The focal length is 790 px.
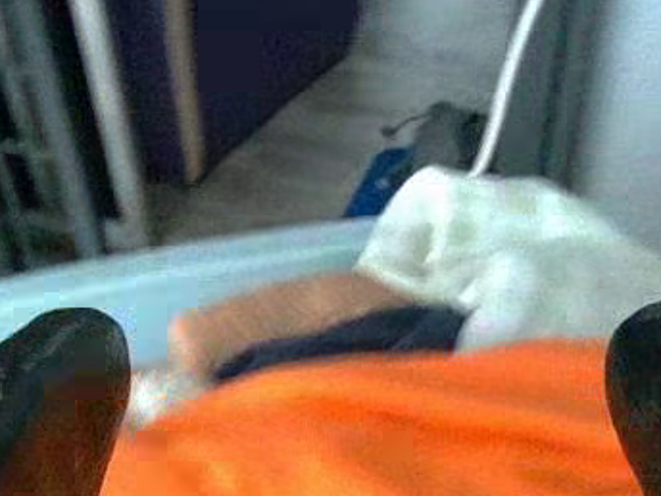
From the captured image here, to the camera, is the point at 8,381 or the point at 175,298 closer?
the point at 8,381

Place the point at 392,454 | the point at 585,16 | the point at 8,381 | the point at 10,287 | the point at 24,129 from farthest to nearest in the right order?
the point at 24,129 > the point at 585,16 > the point at 10,287 > the point at 392,454 > the point at 8,381

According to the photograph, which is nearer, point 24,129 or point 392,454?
point 392,454

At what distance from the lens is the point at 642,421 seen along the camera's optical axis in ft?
0.303

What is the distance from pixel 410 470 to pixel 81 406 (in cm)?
11.6

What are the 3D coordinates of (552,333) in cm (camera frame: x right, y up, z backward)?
(7.1, -2.7, -24.8)

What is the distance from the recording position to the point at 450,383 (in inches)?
8.02

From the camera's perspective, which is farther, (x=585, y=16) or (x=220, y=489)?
(x=585, y=16)

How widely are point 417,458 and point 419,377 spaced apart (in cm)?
2.6

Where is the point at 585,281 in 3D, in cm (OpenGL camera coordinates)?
(9.2, -1.2, -28.2)

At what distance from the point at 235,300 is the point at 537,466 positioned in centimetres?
18.9

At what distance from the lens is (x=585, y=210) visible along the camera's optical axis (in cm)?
37.9

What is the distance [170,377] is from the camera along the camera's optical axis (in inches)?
11.04

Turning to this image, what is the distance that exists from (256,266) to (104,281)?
7.2 cm

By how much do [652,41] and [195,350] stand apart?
0.614m

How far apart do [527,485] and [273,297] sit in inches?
7.20

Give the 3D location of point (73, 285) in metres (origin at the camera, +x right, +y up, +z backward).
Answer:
(-0.121, -0.018, -0.367)

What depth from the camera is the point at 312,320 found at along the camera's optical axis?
320 mm

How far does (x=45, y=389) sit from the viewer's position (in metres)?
0.074

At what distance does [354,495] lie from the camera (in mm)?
180

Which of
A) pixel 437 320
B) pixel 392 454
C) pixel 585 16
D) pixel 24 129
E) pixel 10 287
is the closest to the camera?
pixel 392 454

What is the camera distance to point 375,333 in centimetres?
28.4

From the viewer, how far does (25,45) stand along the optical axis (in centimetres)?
101.0
